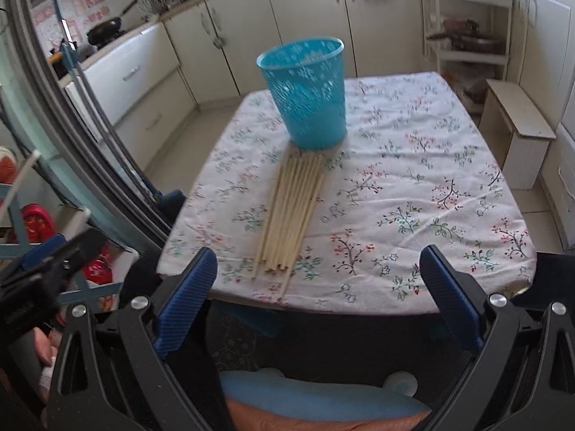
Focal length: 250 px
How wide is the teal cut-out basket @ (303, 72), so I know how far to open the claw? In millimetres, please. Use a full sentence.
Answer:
From the image, the width of the teal cut-out basket @ (303, 72) is estimated at 107mm.
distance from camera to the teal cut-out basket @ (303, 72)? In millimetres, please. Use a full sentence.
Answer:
The distance from the camera to the teal cut-out basket @ (303, 72) is 302mm.
